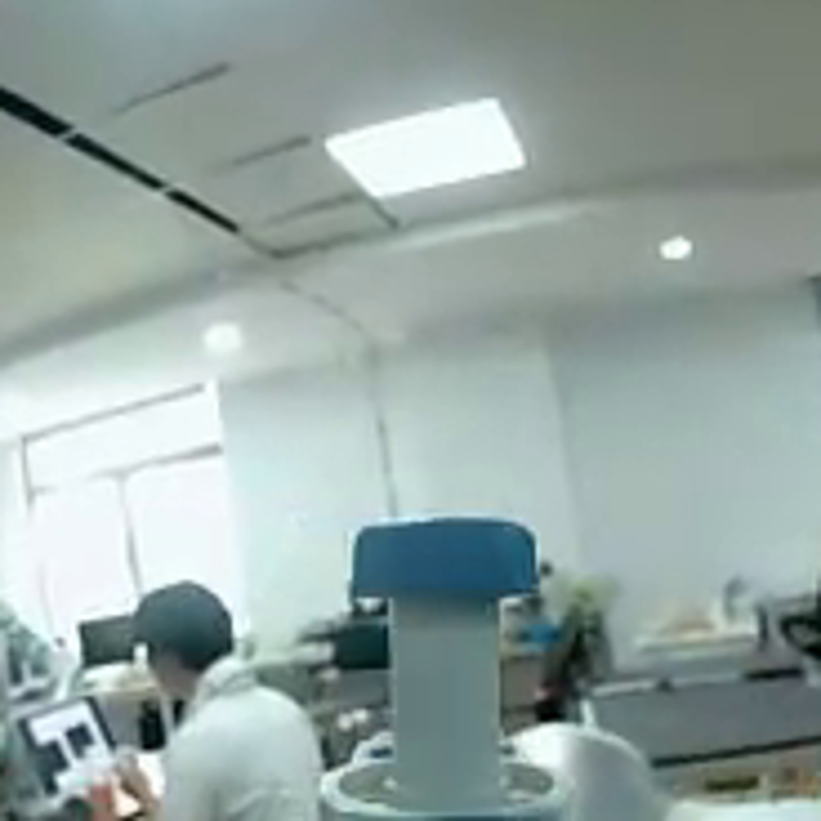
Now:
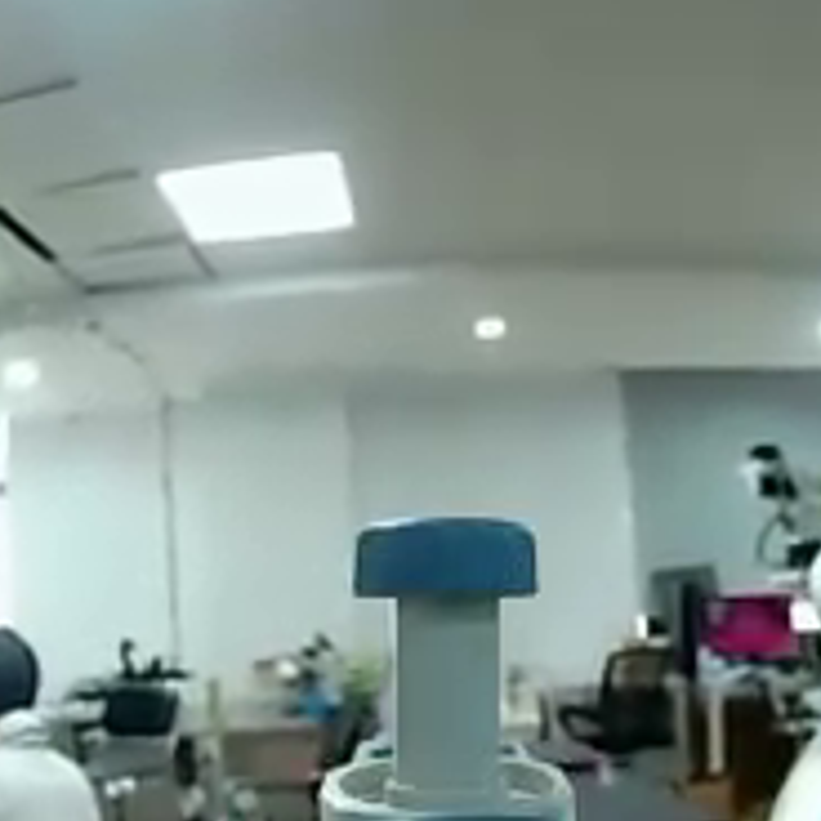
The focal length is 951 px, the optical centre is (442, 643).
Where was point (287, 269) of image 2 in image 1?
[469, 213]
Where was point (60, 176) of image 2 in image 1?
[231, 153]
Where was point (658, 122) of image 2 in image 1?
[799, 34]
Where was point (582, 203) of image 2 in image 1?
[742, 119]
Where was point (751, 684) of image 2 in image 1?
out of view
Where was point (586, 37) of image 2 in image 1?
out of view
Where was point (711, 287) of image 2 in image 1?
out of view
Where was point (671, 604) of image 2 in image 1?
out of view
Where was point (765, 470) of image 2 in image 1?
out of view
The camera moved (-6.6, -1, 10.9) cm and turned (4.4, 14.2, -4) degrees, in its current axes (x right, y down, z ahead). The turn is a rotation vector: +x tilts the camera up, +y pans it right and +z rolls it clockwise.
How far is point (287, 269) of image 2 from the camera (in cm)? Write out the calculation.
Match in image 1: (469, 213)
Lens distortion: too large to triangulate
Depth ≈ 364.7 cm
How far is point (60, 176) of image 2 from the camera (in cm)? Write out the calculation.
Match in image 1: (231, 153)
Lens distortion: too large to triangulate
Depth ≈ 254.2 cm
